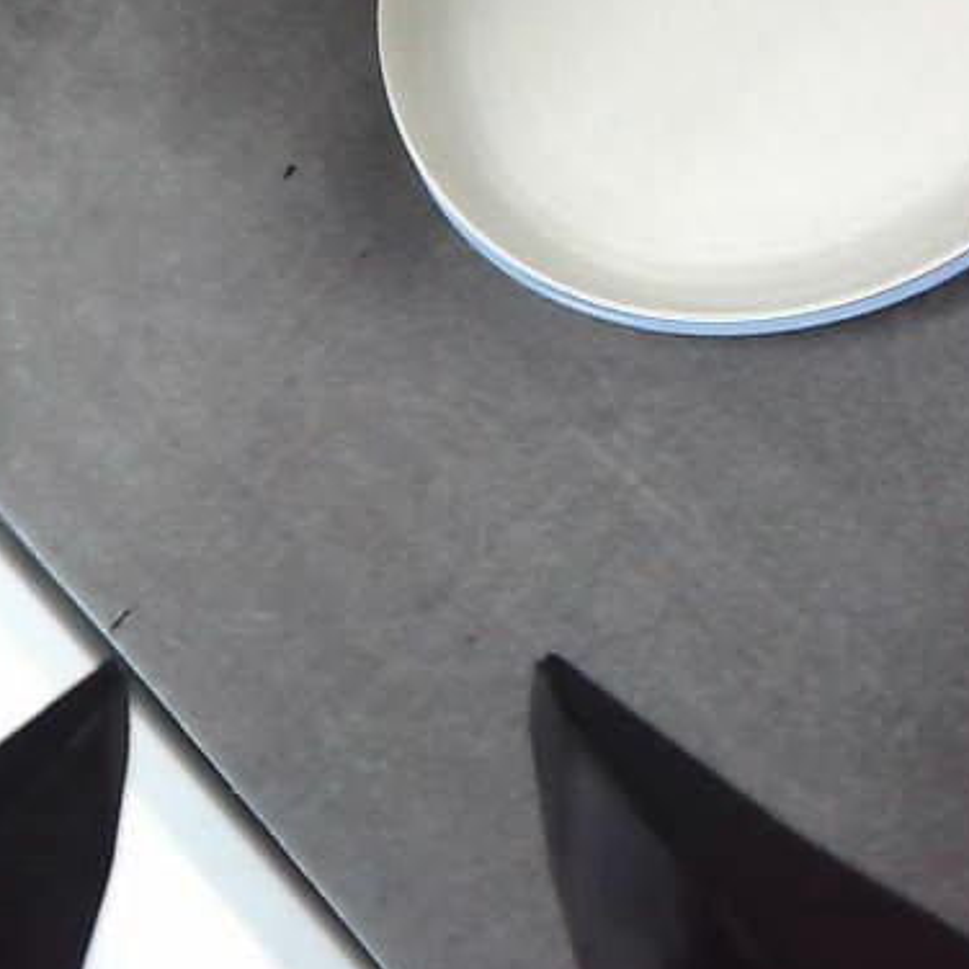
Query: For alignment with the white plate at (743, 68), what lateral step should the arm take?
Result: 12.0cm right
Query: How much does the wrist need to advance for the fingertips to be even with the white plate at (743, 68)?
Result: ~24.4cm
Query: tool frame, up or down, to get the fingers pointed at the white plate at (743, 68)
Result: up
